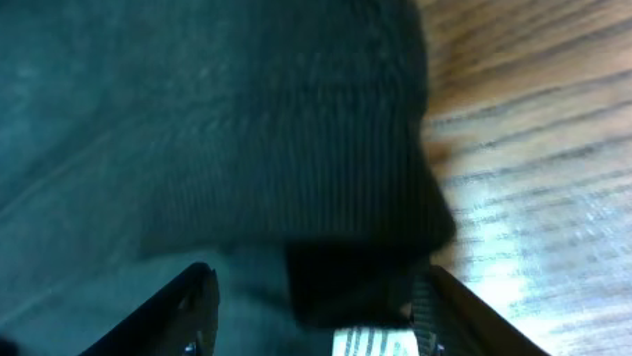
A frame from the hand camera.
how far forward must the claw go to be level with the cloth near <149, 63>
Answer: 64 millimetres
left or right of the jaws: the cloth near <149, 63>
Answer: left
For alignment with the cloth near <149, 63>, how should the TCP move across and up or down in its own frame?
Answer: 52 millimetres to the left, 29 millimetres up
